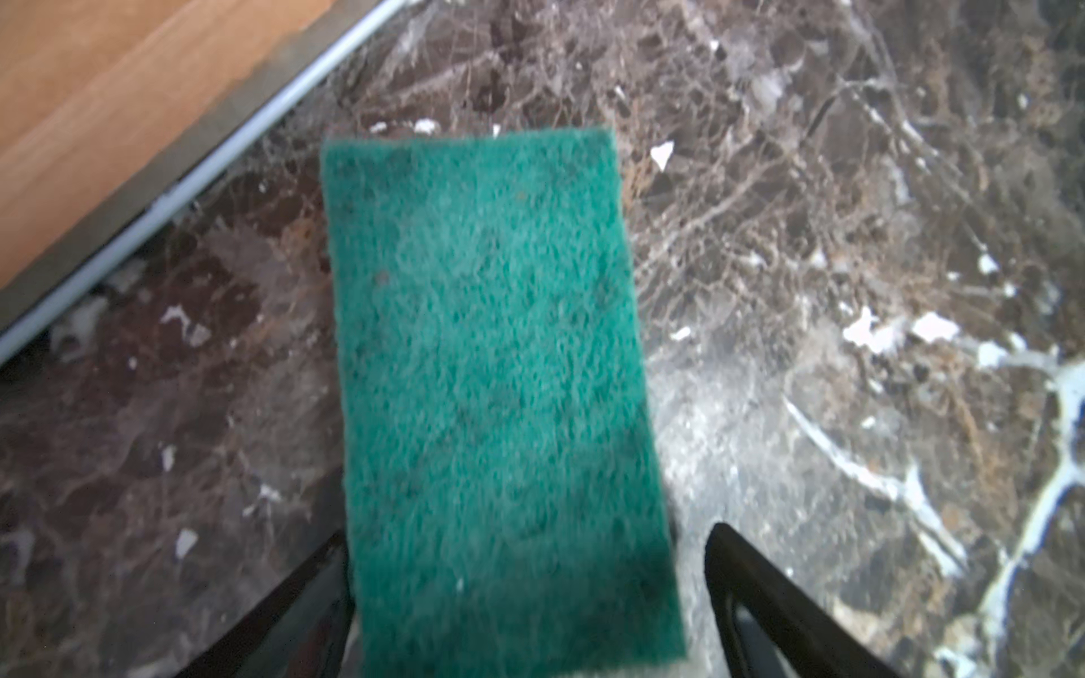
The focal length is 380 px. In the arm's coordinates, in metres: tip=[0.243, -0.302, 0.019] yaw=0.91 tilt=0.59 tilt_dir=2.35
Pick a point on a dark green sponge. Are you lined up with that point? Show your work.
Dark green sponge: at (514, 573)
Where the gripper would land: (528, 548)
Gap right in the picture ≈ -0.004 m
Gap up in the picture ≈ 0.000 m
Picture right, in the arm's axes = (cos(yaw), sin(yaw)) = (cos(0.91), sin(0.91)) = (0.614, 0.790)
Picture up, in the arm's axes = (-sin(yaw), cos(yaw)) = (-0.790, 0.614)
Move = gap right * picture right + gap up * picture up = -0.004 * (0.614, 0.790) + 0.000 * (-0.790, 0.614) = (-0.002, -0.003) m
Goal = tip + move = (0.243, -0.302) + (-0.002, -0.003) = (0.241, -0.305) m
Distance to move = sqrt((-0.002)^2 + (-0.003)^2) = 0.004 m
Lined up (within 0.02 m)? 0.004 < 0.02, so yes
